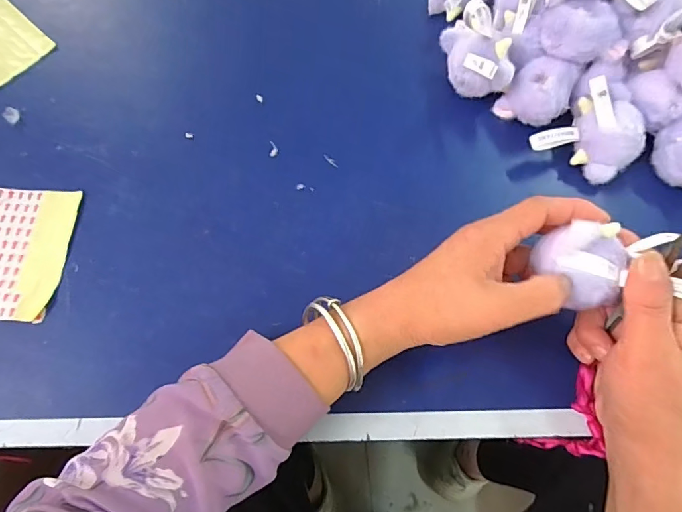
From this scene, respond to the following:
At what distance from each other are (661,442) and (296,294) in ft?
0.832

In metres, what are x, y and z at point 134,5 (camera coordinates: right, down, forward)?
(-0.224, -0.271, 0.481)

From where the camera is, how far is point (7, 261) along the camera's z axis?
1.198 ft

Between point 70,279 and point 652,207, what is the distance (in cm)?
49.4

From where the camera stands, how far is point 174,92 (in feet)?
1.449

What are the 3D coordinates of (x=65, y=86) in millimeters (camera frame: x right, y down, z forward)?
(-280, -172, 442)

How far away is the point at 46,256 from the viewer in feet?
1.198

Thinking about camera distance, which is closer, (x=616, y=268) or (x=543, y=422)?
(x=616, y=268)

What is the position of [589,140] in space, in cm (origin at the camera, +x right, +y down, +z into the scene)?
(20.6, -9.5, 38.5)

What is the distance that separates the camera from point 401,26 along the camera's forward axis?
0.465 metres

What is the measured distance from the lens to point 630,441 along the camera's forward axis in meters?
0.271

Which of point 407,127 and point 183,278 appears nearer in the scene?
point 183,278

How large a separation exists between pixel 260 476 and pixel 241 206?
0.221 meters

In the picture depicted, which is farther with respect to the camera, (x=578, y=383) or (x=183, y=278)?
(x=183, y=278)

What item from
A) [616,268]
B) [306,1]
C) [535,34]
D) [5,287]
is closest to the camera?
[616,268]

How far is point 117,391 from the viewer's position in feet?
1.071

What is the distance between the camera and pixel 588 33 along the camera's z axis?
367 mm

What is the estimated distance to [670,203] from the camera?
1.275 ft

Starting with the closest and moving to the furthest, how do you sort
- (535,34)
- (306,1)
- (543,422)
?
(543,422), (535,34), (306,1)

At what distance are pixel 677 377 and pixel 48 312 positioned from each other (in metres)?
0.440

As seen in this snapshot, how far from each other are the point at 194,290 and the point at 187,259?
2.8 cm

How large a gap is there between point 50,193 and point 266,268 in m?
0.213

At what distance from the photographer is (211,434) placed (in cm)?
25.6
